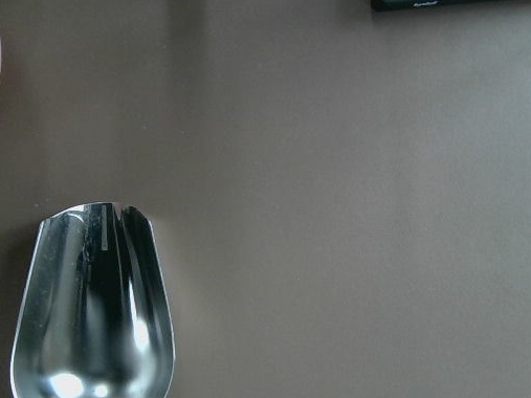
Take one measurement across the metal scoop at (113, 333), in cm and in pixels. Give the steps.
Physical size ≈ 9.5 cm
Endpoints: (15, 333), (172, 333)
Apparent size = 172 - 15 = 157 px
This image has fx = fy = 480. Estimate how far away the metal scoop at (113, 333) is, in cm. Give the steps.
Distance = focal length × physical size / apparent size = 480 × 9.5 / 157 = 29.0 cm
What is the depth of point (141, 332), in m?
0.309
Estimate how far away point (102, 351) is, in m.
0.307
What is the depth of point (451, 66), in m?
0.341
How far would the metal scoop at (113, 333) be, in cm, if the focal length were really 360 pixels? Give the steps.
Distance = focal length × physical size / apparent size = 360 × 9.5 / 157 = 21.8 cm
